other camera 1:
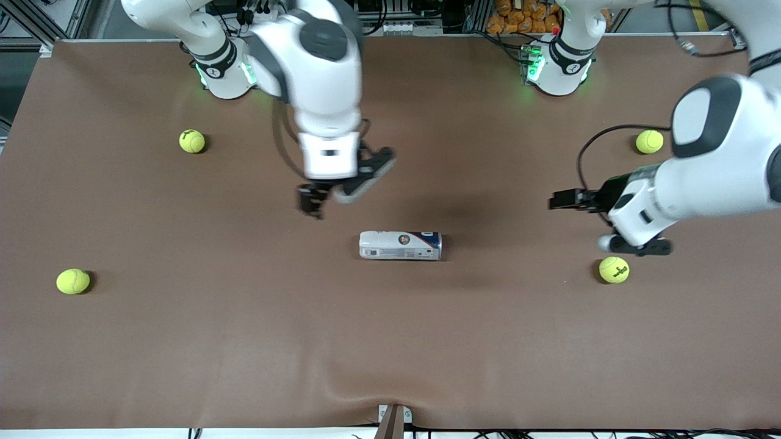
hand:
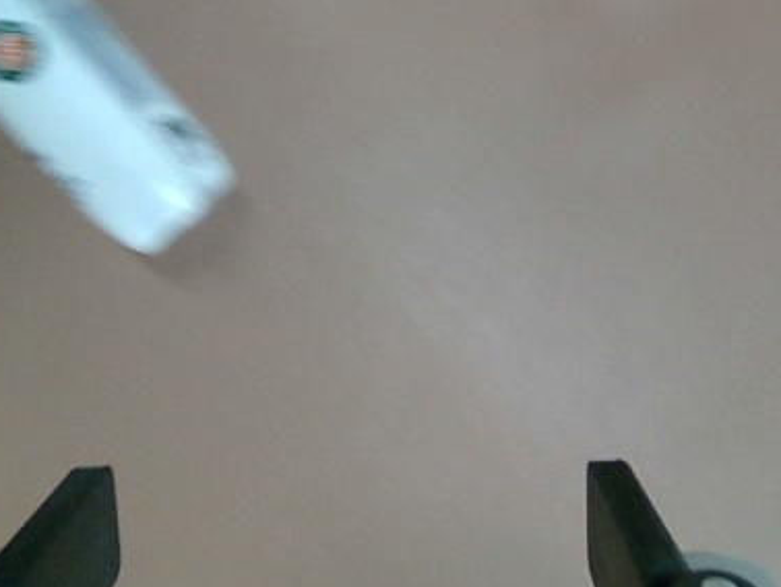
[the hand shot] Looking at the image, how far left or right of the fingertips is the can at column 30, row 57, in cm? left by 17.3
